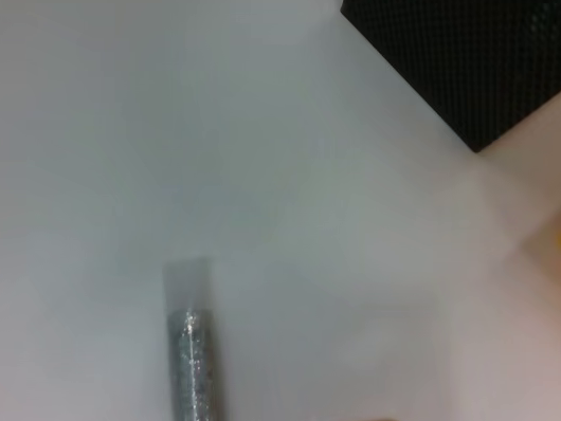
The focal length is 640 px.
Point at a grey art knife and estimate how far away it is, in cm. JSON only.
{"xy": [193, 360], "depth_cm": 20.3}
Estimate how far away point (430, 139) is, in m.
0.224
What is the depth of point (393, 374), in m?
0.205
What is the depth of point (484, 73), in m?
0.186
